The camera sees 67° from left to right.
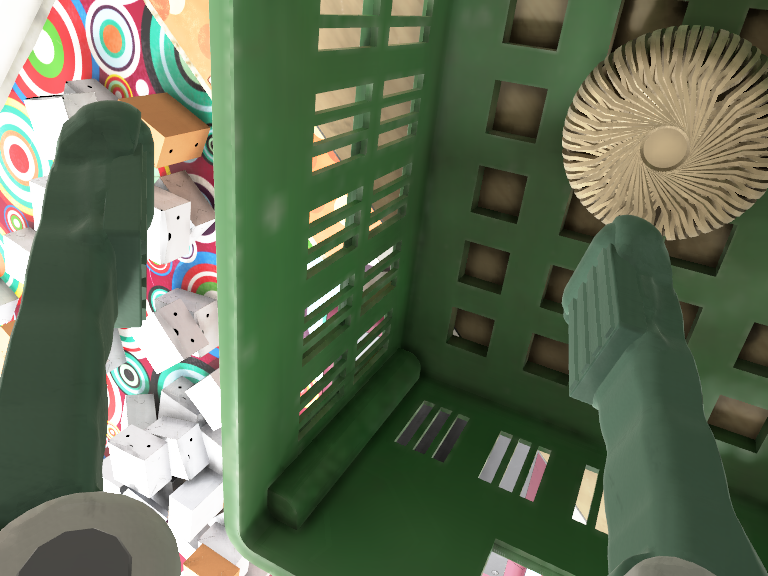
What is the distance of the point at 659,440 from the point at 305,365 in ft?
0.594

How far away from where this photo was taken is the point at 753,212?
25.4 cm

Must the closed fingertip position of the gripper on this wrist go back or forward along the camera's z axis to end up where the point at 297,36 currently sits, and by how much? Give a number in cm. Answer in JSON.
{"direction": "forward", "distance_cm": 4.4}

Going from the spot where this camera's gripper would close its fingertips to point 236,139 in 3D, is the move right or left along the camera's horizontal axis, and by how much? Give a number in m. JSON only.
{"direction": "left", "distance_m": 0.042}

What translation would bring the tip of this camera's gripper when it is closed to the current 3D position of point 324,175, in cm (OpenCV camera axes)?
(-2.1, -2.6, 8.4)

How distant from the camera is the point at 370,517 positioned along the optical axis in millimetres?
268

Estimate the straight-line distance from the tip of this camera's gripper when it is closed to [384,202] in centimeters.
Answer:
21.8

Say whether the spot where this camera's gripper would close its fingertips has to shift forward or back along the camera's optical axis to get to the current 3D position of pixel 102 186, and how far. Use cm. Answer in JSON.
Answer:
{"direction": "back", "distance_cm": 3.6}

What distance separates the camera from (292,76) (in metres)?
0.182

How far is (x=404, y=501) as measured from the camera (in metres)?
0.278

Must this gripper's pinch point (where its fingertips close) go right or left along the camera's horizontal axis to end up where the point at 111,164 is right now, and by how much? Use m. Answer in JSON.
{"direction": "left", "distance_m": 0.048}

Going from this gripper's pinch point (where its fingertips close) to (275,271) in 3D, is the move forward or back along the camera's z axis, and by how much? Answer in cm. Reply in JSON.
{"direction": "forward", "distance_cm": 7.3}

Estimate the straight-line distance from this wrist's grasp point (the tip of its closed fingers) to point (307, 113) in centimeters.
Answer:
7.8

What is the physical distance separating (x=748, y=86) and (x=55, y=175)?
7.60 inches

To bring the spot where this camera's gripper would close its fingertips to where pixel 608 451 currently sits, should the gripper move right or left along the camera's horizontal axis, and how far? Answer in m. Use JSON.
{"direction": "right", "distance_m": 0.041}

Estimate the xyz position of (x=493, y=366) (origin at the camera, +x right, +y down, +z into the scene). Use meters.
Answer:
(0.065, 0.047, 0.344)

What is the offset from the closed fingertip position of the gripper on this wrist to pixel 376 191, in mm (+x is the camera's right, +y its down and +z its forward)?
(-2, -28, 133)

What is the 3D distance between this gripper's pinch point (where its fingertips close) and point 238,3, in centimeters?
7.1

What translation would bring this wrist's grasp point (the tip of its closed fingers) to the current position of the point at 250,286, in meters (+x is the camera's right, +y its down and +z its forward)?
(-0.044, 0.016, 0.062)

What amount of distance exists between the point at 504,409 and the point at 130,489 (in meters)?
1.317
